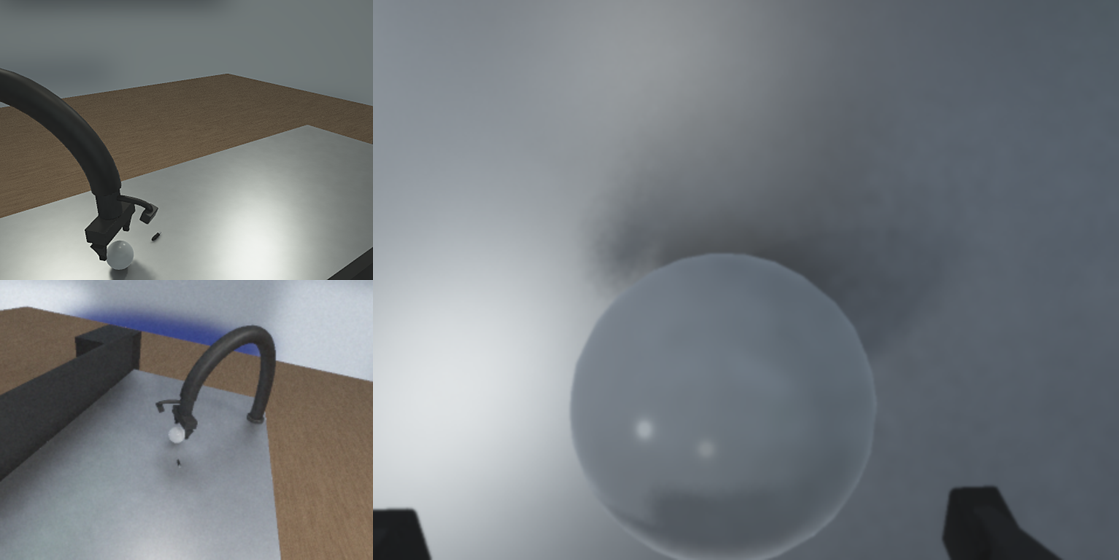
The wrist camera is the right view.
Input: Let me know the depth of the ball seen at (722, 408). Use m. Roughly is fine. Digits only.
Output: 0.11
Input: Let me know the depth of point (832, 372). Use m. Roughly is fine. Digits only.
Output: 0.12
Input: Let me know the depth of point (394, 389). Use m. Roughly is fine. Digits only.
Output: 0.18
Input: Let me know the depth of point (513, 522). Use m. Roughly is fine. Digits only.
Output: 0.20
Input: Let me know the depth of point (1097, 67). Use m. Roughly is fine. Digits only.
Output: 0.15
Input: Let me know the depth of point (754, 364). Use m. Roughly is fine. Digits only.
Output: 0.11
